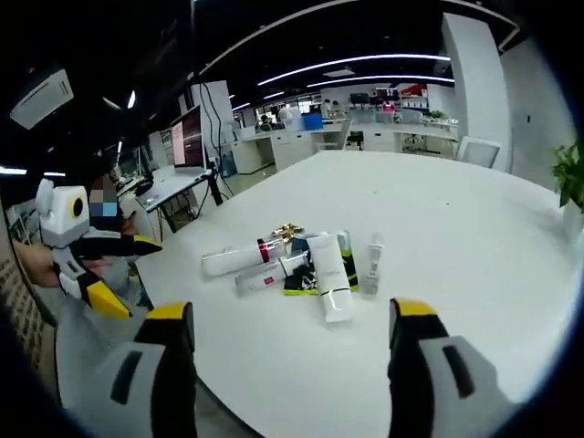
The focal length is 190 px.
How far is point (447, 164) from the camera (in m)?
0.668
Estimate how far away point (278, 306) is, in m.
0.265
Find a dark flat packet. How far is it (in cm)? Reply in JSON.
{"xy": [297, 285], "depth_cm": 29.3}
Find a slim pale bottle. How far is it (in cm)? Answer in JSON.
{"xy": [371, 265], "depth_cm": 26.2}
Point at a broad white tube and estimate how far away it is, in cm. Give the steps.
Pixel: (330, 278)
Opposite edges: (316, 280), (346, 274)
Size in the image = √((346 − 316)² + (280 − 274)²) = 31 px
Real size ≈ 4.4 cm
Depth = focal length × real size / size in the image = 190 × 4.4 / 31 = 27.0 cm
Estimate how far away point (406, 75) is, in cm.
357.5
